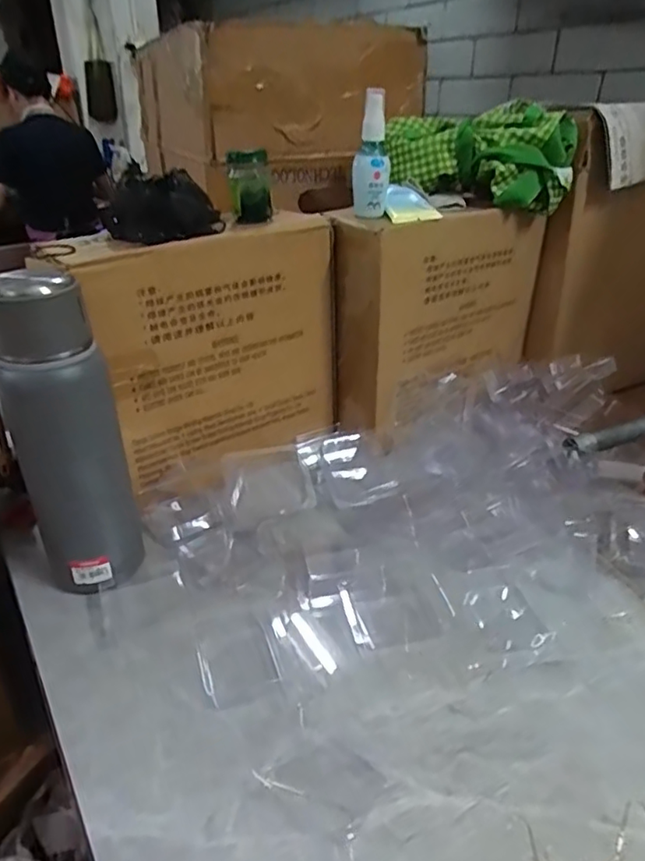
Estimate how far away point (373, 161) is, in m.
0.602
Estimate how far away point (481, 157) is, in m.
0.648
